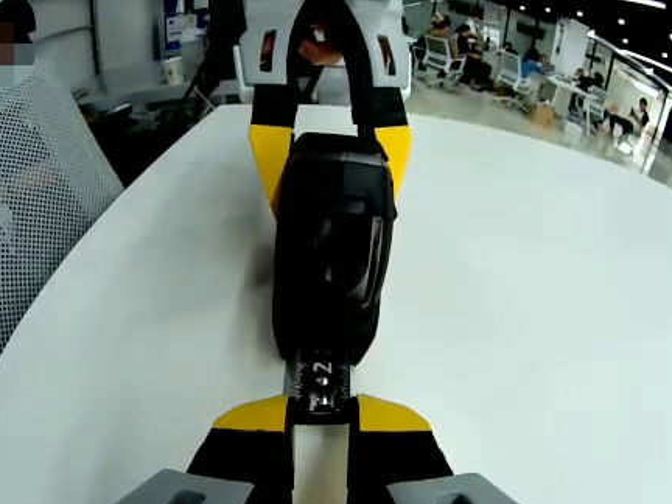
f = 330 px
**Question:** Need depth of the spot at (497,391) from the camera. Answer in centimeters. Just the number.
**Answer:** 14.2

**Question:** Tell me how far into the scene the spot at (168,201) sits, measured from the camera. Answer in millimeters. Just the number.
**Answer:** 246

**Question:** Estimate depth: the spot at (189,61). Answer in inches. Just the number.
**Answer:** 34.7

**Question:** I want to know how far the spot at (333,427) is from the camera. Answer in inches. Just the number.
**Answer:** 4.9

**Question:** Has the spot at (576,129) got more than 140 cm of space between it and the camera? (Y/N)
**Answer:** Y.

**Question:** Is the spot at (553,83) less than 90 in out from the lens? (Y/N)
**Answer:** N.

